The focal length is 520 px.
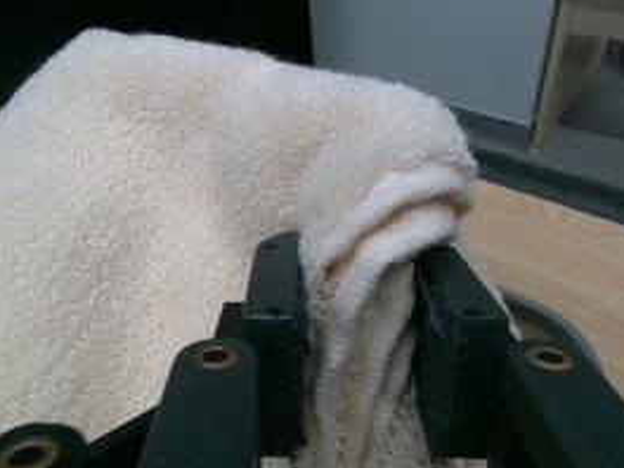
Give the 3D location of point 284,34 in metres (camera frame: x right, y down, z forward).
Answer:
(-0.066, -0.482, 1.247)

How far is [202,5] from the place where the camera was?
1.057 metres

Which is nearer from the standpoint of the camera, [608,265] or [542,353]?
[542,353]

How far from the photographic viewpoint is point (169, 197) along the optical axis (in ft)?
0.376

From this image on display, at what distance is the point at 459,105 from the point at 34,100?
1.426 m

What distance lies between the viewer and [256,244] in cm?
10.6

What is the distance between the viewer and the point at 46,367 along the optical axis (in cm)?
9.8

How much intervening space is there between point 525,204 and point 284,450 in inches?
14.83

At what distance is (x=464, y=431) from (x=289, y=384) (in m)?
0.028

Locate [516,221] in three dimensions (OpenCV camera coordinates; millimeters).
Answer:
(157, -10, 396)

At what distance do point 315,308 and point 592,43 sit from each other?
1.698 metres

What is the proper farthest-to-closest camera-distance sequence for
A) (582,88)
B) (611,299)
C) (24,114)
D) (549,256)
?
1. (582,88)
2. (549,256)
3. (611,299)
4. (24,114)

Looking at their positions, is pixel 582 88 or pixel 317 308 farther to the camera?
pixel 582 88

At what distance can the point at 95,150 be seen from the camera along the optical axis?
11.7cm

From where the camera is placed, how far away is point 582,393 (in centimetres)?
6.1

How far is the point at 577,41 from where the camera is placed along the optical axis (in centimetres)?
133.2

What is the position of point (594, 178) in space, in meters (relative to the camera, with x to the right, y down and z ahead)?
(0.701, -0.138, 1.279)

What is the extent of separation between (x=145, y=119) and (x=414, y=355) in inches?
3.16

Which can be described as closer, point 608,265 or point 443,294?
point 443,294

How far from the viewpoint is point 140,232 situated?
11.2 centimetres

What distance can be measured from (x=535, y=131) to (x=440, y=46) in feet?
1.115

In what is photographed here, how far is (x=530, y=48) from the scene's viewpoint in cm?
124.7

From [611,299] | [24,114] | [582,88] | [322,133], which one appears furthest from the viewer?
[582,88]
